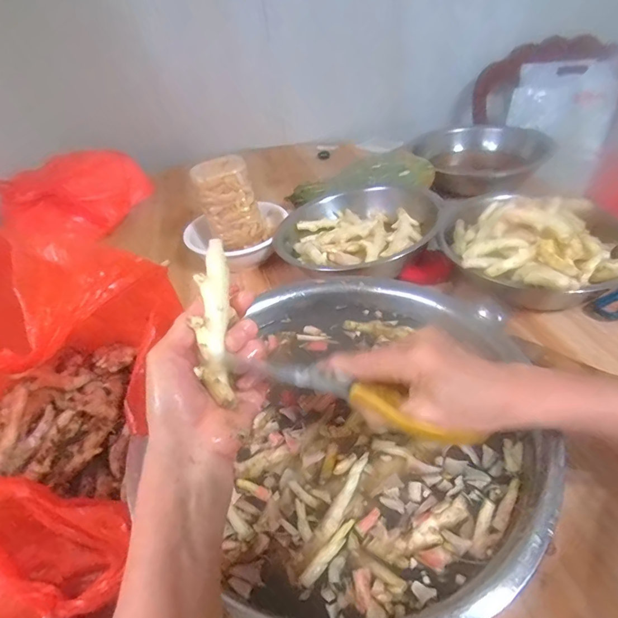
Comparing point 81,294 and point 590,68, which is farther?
point 590,68

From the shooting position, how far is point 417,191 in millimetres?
709

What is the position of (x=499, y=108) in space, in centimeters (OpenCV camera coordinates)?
(50.0, -52.8, 108.5)

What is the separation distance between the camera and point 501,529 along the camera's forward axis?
1.005ft

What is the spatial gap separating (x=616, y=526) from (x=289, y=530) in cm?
29.8

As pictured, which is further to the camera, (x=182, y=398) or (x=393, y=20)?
(x=393, y=20)

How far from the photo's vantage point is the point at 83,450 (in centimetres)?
45.6

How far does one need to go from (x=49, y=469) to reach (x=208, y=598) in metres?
0.276

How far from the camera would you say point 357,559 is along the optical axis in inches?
12.02

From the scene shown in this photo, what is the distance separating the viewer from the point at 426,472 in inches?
13.61

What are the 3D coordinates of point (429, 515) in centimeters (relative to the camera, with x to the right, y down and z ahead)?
(9.3, 16.0, 31.9)

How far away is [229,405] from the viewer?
0.307m

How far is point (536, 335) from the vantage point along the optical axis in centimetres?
55.1

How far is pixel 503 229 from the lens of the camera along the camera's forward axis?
1.849ft

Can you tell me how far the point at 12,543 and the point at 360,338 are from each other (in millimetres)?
365

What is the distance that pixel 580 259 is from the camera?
1.843 ft

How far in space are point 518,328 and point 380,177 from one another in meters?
0.373

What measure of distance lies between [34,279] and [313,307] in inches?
11.63

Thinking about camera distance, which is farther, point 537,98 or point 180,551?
point 537,98

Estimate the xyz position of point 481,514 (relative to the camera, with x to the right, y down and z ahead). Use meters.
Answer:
(0.133, 0.157, 0.316)

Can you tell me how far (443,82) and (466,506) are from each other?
1118 millimetres

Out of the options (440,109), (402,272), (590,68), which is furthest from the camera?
(440,109)

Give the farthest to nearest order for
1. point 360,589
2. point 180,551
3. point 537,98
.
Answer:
point 537,98
point 360,589
point 180,551
